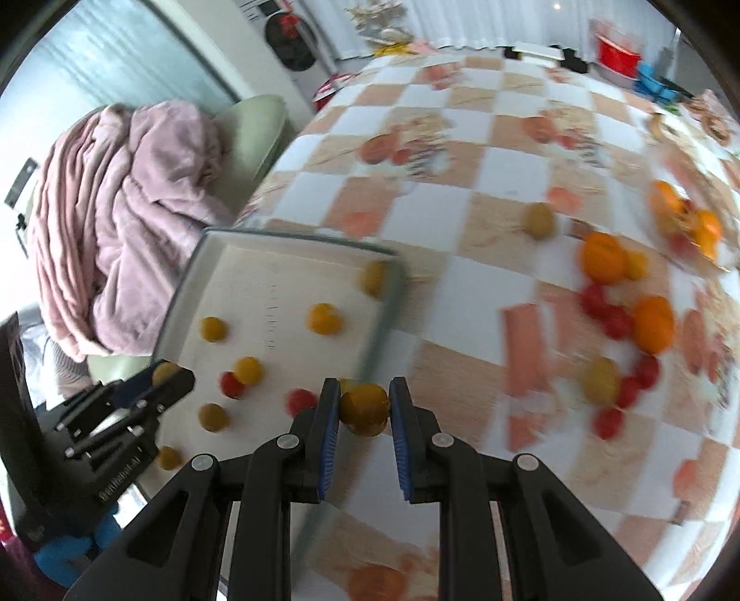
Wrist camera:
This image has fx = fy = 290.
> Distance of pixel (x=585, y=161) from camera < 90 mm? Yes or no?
no
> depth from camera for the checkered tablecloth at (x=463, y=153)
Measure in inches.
8.8 in
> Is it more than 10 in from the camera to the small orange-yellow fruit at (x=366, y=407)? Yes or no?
no
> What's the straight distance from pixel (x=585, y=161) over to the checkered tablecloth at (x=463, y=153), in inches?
4.9 in
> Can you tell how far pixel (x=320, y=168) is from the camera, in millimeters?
280 mm
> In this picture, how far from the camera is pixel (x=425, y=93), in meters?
0.277 m
